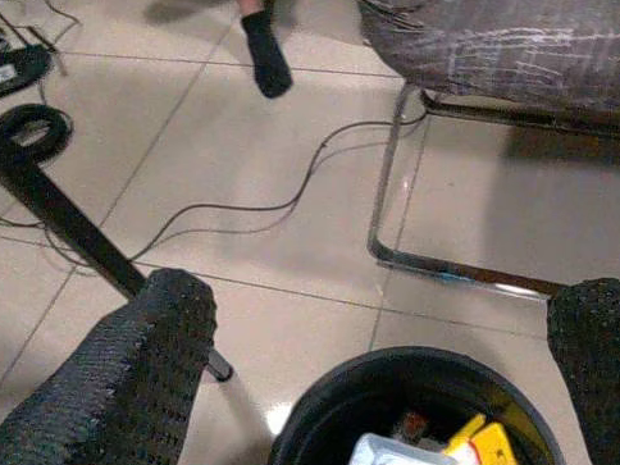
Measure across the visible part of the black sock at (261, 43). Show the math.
Actual size ≈ 19.9 cm
Edge pixels: (252, 14), (279, 95)
Apparent size = √((279 − 252)² + (95 − 14)²) = 85 px
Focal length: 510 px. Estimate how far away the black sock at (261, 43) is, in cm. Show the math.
Depth = focal length × actual size / apparent size = 510 × 19.9 / 85 = 119.4 cm
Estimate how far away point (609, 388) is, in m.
0.08
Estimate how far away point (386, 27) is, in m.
0.51
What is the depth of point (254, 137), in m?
1.08
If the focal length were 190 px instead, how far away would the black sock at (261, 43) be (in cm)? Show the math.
Depth = focal length × actual size / apparent size = 190 × 19.9 / 85 = 44.5 cm
